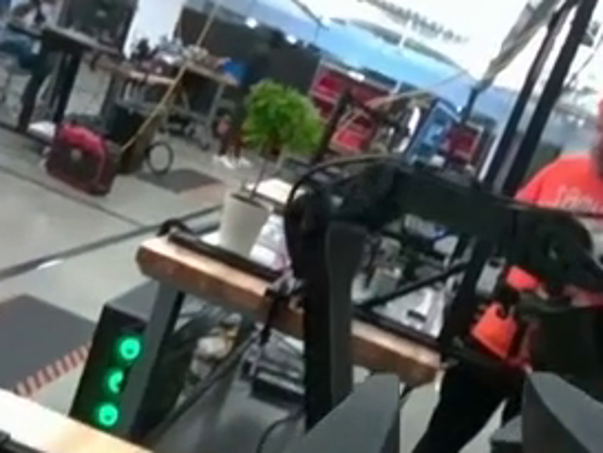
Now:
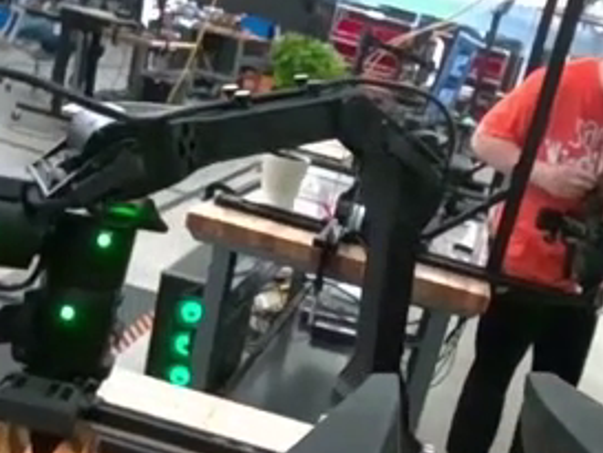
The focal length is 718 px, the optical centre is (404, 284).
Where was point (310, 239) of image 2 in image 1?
[262, 288]
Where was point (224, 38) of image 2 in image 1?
[204, 79]
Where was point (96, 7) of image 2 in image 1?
[79, 32]
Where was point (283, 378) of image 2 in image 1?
[217, 429]
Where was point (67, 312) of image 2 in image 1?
moved
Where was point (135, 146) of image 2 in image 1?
moved
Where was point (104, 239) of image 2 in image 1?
moved
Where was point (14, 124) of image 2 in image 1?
out of view
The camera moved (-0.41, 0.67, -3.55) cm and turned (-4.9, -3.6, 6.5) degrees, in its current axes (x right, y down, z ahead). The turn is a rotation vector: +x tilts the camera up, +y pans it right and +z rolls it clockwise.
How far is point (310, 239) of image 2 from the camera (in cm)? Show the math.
Match in image 1: (262, 288)
Lens distortion: small
Corrected for the turn = (262, 288) rotated by (4.9, 3.6, -6.5) degrees = (306, 240)
Shift in x = 306 − 310 = -4 px, too small to triangulate
Depth by eye ≈ 187.8 cm
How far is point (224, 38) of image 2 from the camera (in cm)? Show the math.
Match in image 1: (204, 79)
Lens distortion: small
Corrected for the turn = (204, 79) rotated by (4.9, 3.6, -6.5) degrees = (222, 37)
Shift in x = 222 − 224 = -2 px, too small to triangulate
Depth by eye ≈ 551.0 cm
